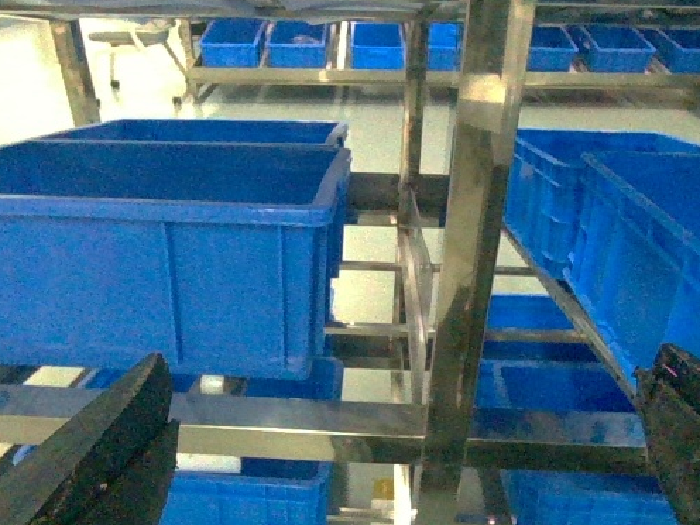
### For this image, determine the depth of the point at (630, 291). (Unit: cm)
55.5

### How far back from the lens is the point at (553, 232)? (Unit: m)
0.782

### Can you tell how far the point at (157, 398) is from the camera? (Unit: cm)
9.5

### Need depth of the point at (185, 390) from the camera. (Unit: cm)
72.8

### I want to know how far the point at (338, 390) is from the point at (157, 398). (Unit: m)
0.918

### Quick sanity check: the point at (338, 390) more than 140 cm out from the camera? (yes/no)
No

